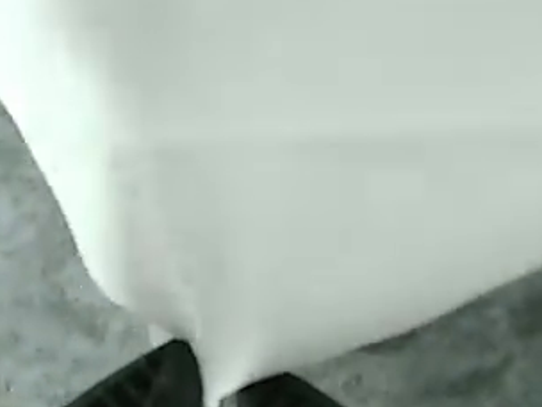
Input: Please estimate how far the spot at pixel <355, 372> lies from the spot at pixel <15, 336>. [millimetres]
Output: Roughly 68 mm.
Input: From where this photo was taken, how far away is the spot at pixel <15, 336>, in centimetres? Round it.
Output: Maybe 15 cm.
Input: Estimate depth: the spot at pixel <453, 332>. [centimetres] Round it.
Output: Roughly 16 cm from the viewpoint.
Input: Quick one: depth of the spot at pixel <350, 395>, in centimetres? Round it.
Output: Somewhere near 16 cm.
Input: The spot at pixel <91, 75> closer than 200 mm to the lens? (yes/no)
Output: Yes.
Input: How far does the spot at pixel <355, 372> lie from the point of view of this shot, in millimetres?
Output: 162 mm from the camera.
